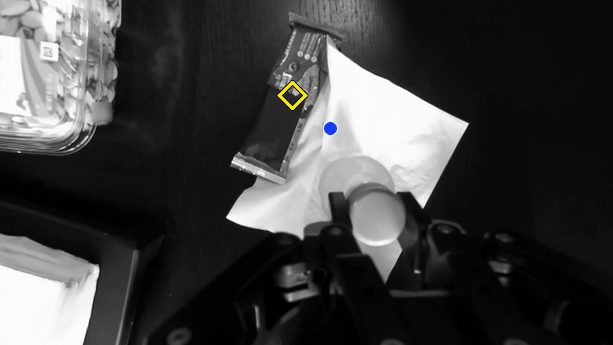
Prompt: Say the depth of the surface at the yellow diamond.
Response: Roughly 29.7 cm

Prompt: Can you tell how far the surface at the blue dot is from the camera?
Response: Roughly 29.5 cm

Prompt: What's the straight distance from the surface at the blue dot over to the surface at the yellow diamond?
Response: Roughly 4.2 cm

